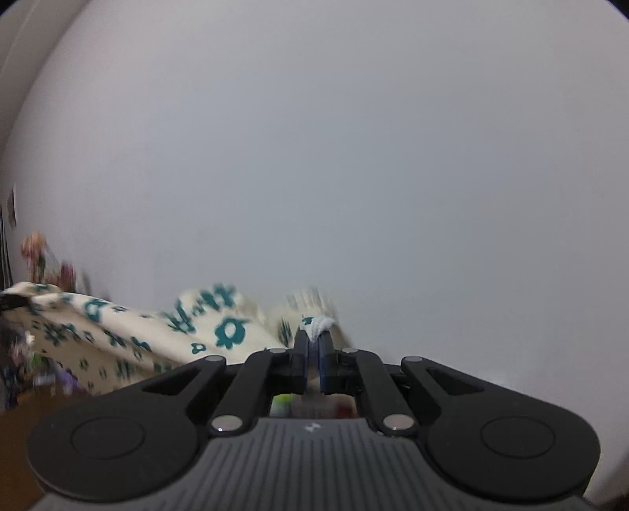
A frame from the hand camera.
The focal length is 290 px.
front-most of the surface at (381, 223), the surface at (149, 125): The surface at (381, 223)
the surface at (432, 30) distance from viewpoint: 37cm
closer to camera (the surface at (282, 145) vs the surface at (377, 113)): The surface at (377, 113)
the surface at (216, 25) distance from viewpoint: 49cm
the surface at (262, 29) camera depth: 46cm
